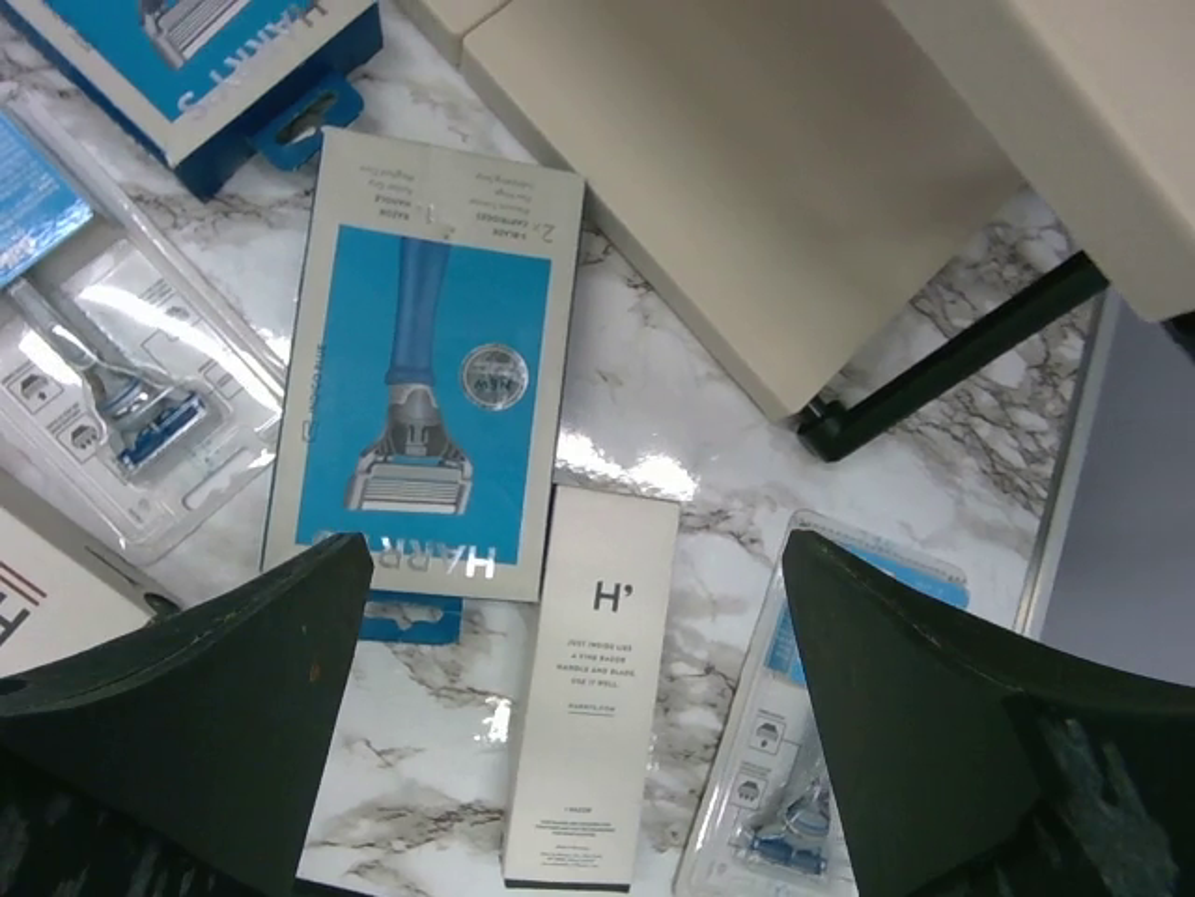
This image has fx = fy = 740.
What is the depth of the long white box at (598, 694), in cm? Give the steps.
Physical size ≈ 5.4 cm
Endpoints: (531, 686), (655, 702)
Size in the image = sqrt((655 - 531)^2 + (702 - 686)^2) = 125 px
Distance = focal length * physical size / size in the image = 740 * 5.4 / 125 = 32.0 cm
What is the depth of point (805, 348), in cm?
35.3
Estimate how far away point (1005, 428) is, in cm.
39.5
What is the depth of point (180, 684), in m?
0.083
